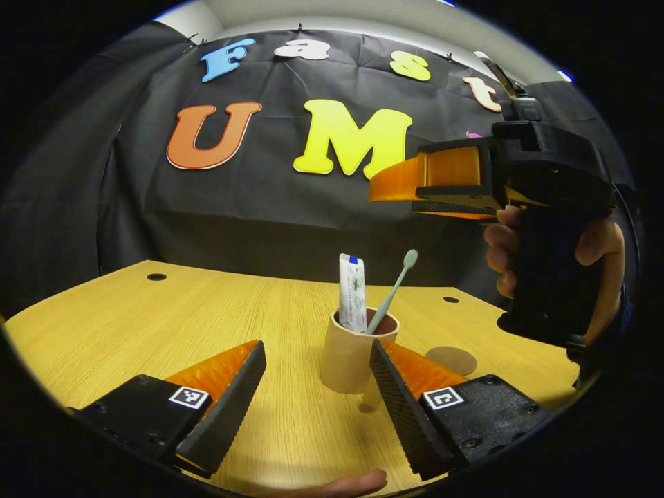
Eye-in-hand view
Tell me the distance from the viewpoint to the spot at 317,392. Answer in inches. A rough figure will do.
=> 7
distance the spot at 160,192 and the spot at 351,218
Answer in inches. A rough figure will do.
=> 22
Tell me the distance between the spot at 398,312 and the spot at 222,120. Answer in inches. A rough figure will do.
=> 30
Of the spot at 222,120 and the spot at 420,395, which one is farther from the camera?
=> spot at 222,120
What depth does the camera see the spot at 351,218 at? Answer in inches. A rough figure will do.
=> 23
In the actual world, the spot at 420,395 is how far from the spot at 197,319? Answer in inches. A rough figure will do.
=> 13
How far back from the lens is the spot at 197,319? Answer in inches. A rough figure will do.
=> 11
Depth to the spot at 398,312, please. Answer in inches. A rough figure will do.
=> 18
